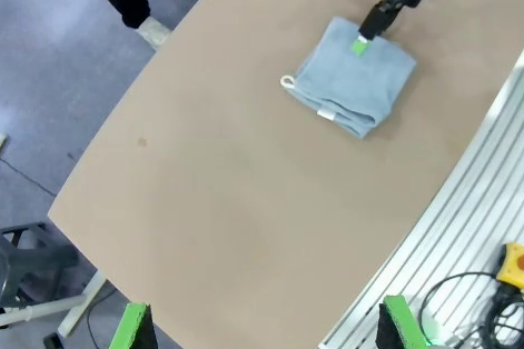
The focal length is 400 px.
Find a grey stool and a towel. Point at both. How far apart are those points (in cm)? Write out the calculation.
Grey stool: at (2, 265), depth ≈ 136.2 cm
Towel: at (353, 89), depth ≈ 69.2 cm
Offset in the image plane ≈ 129.8 cm
Depth offset = 136.2 - 69.2 = 67.0 cm
Straight-line distance = √(offset in the image plane² + depth offset²) = √(129.8² + 67.0²) = 146.1 cm
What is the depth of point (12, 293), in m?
1.41
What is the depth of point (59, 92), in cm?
184.7
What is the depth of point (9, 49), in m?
1.95
